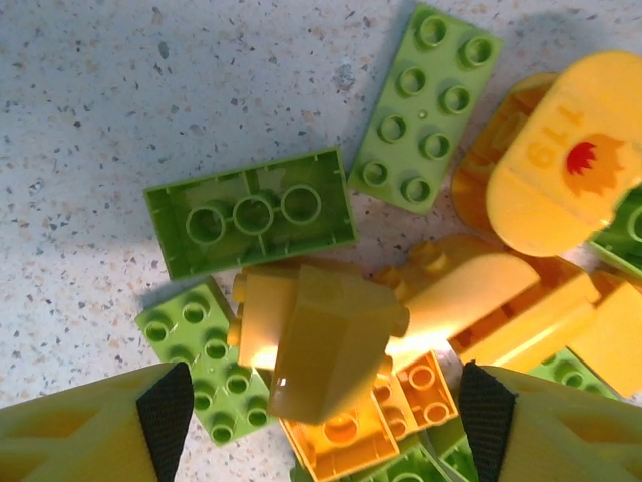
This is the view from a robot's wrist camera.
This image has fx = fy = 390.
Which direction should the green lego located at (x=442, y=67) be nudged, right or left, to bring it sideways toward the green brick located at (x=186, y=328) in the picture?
Left.
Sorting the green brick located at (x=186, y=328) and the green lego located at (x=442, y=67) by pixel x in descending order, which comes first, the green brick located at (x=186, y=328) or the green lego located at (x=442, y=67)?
The green lego.
